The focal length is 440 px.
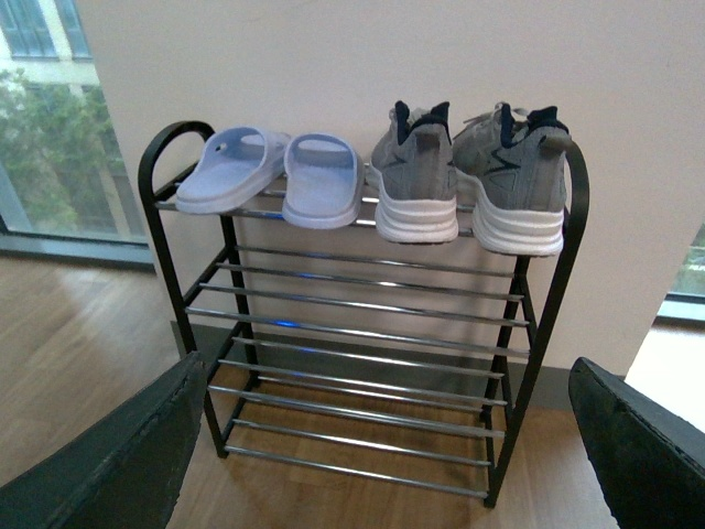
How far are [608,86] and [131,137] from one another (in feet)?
2.183

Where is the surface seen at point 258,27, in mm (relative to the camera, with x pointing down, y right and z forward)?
(-312, -121, 559)

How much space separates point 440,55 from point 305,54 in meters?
0.172

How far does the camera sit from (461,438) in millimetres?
820

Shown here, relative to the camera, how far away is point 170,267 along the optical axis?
0.567 meters

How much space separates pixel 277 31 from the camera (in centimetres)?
55.8

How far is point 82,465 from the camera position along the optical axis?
6.4 centimetres

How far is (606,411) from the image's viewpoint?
0.084 m

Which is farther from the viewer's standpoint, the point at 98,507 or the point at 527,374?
the point at 527,374

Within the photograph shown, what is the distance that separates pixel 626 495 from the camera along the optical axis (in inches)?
3.15

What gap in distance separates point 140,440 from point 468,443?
2.741 feet

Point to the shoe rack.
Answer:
(362, 330)

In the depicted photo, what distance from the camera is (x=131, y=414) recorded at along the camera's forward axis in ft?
0.247

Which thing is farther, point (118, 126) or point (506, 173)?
point (118, 126)

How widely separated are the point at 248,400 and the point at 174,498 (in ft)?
2.783

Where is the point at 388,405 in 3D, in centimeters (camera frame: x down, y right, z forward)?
(27.5, 7.2, 88.9)

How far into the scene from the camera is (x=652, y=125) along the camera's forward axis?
0.527 meters

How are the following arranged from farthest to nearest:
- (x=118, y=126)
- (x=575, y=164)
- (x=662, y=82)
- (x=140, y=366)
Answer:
(x=140, y=366)
(x=118, y=126)
(x=662, y=82)
(x=575, y=164)
